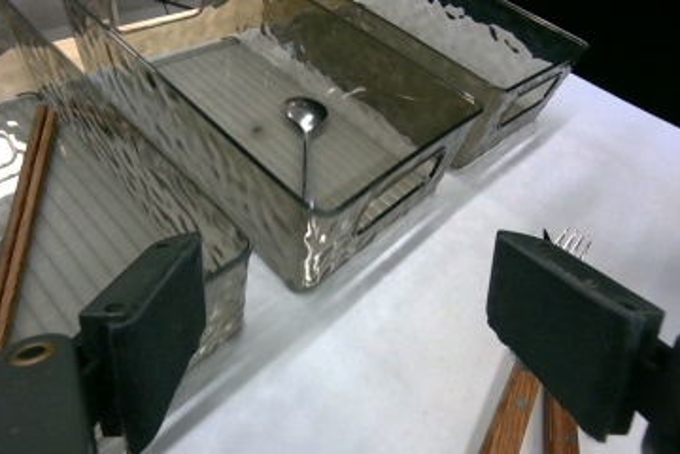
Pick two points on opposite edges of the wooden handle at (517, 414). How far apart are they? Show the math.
True span ≈ 1.5 cm
Endpoints: (498, 407), (528, 418)
Span in pixels = √((528 - 498)² + (418 - 407)²) = 32 px
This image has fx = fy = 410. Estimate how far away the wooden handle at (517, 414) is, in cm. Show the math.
Depth = focal length · true span / span in pixels = 410 · 1.5 / 32 = 19.2 cm
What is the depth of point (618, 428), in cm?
6.8
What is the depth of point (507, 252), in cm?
9.1
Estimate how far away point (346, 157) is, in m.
0.322
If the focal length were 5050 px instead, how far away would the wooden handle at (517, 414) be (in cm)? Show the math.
Depth = focal length · true span / span in pixels = 5050 · 1.5 / 32 = 236.7 cm
